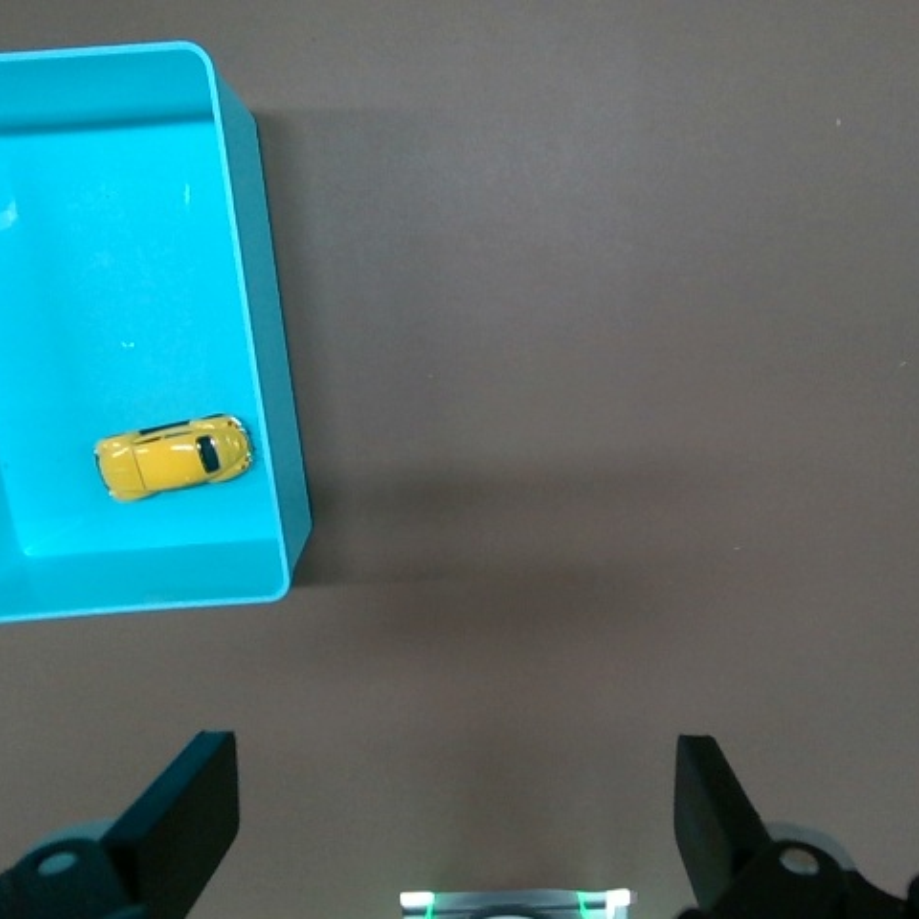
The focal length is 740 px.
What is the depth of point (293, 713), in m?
0.599
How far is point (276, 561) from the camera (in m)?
0.516
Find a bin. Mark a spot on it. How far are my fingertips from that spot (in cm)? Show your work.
Where the fingertips would meet: pixel (460, 748), depth ~ 16.4 cm
Bin: pixel (274, 345), depth ~ 49.0 cm
Ahead = object depth - fingertip depth = 49.0 - 16.4 = 32.6 cm
Right of the fingertips ~ -14.4 cm
Down from the fingertips ~ -14.3 cm
Total distance = sqrt(ahead**2 + right**2 + down**2) = sqrt(32.6**2 + (-14.4)**2 + (-14.3)**2) = 38.4 cm
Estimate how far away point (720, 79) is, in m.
0.493
